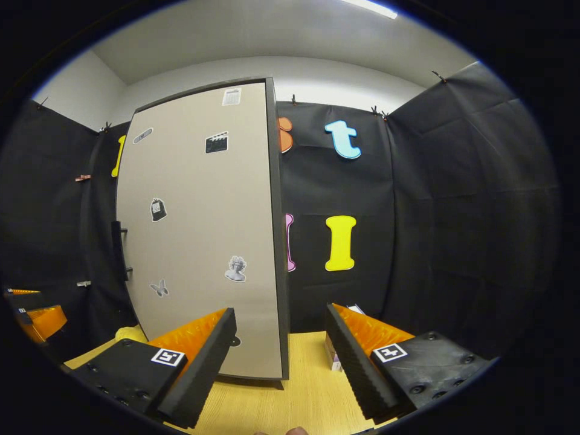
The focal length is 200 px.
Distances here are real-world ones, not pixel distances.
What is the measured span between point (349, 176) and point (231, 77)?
1201 millimetres

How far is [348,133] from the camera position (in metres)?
0.949

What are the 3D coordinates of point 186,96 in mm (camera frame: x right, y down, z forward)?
(-245, -342, 338)

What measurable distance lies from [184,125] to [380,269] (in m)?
1.088

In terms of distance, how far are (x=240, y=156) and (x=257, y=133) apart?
0.061 metres

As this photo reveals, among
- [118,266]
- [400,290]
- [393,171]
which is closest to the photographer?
[118,266]

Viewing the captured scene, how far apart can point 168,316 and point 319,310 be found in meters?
0.820

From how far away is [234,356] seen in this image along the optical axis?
317mm

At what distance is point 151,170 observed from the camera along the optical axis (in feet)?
1.087

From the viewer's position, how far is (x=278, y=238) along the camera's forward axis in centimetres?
31.8

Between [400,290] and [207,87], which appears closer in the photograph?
[207,87]

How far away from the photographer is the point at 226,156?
12.83 inches

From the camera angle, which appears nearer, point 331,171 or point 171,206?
point 171,206

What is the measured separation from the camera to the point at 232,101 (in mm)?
332

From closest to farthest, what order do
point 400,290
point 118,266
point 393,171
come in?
point 118,266, point 400,290, point 393,171

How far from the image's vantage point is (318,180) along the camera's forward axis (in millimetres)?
942

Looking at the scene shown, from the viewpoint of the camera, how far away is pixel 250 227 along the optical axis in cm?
32.0

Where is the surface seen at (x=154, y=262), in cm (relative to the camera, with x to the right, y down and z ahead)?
(-27.9, 10.6, 32.2)

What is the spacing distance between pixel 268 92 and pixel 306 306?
3.423 ft

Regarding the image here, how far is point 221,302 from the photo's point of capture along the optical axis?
0.319 meters

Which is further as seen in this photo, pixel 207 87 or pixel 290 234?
pixel 290 234

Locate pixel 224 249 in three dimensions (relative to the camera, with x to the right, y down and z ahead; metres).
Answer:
(-0.114, 0.064, 0.321)

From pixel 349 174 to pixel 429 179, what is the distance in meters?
0.413
